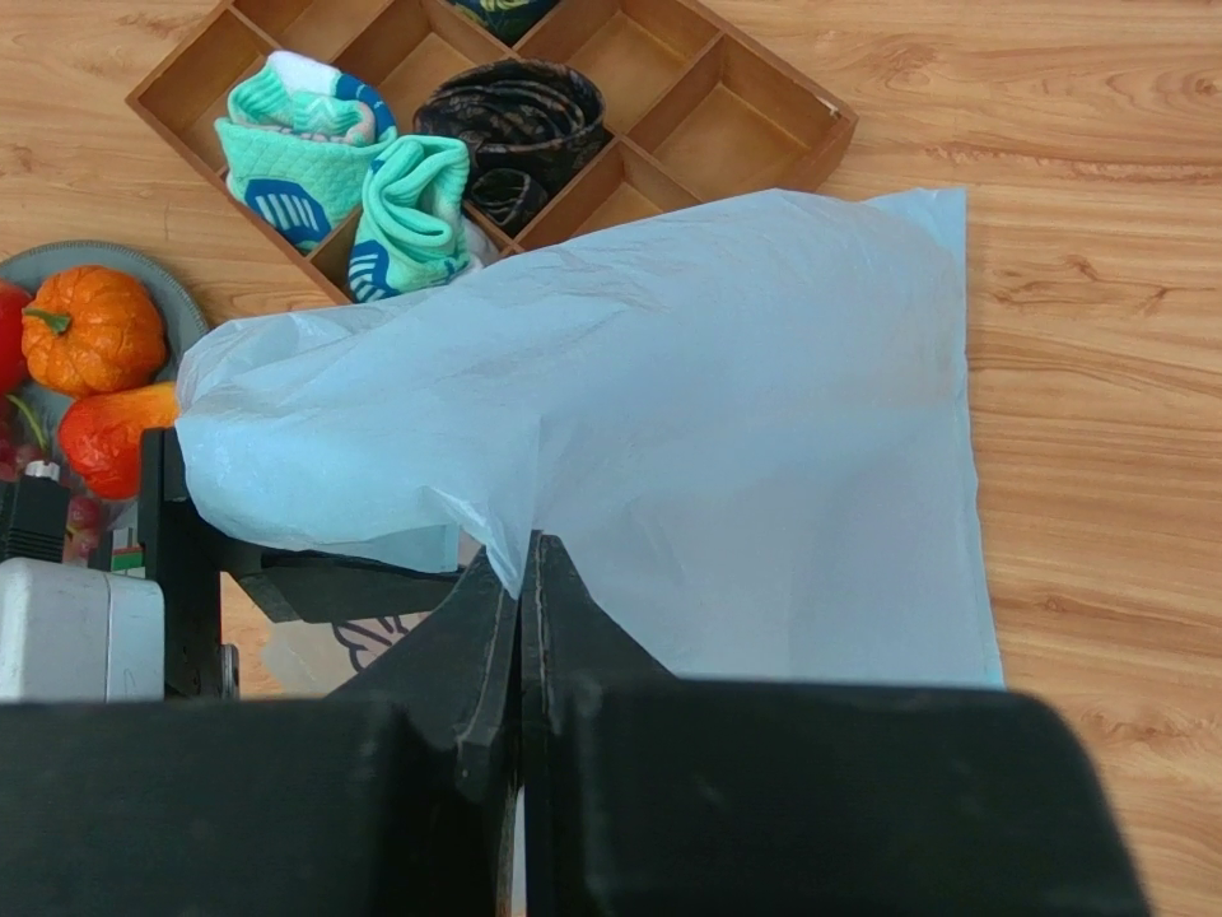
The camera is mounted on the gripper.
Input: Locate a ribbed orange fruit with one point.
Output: x=96, y=329
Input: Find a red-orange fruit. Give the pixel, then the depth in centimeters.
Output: x=108, y=431, 45 centimeters
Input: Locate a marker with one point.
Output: This image doesn't seem to have a marker in it.
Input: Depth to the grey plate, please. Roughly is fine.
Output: 51 centimeters
